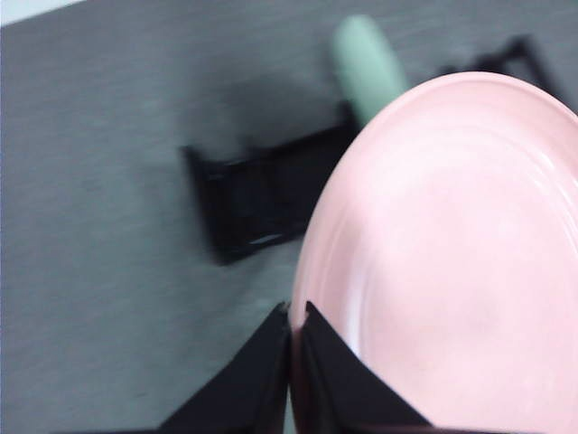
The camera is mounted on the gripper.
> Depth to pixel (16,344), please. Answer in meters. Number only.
0.449
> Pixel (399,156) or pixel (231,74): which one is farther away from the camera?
pixel (231,74)
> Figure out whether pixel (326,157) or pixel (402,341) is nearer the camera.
pixel (402,341)
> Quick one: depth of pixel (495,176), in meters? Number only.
0.175
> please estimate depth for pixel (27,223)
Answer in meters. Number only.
0.491
